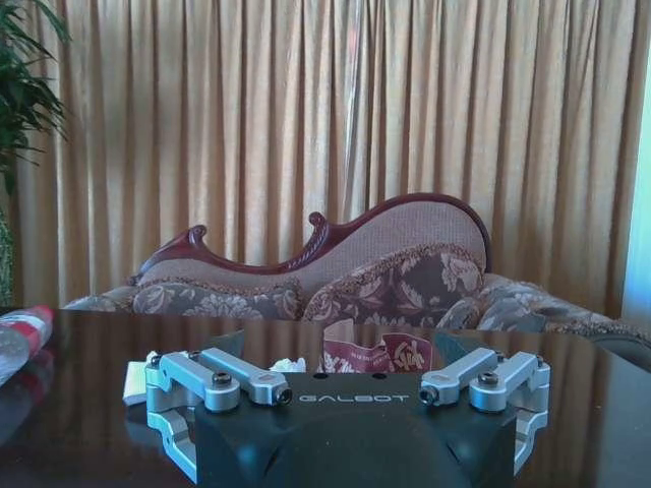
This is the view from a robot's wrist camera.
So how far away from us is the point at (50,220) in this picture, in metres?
Around 2.450m.
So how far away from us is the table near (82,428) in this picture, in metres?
Around 0.358m.
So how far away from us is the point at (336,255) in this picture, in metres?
Around 1.847m.
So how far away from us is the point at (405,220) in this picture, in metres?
Around 1.807m.
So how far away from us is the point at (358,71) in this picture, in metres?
Around 2.292m.
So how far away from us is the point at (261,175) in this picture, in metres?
Around 2.362m.
